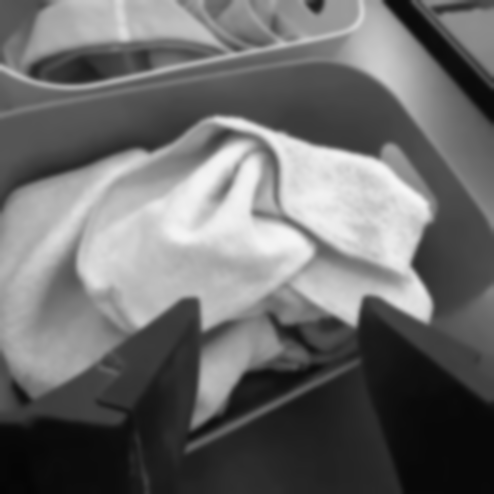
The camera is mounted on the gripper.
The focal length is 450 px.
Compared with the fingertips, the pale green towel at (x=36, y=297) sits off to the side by 10.8 centimeters left.
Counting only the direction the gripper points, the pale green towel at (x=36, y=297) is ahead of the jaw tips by 8.6 centimeters.
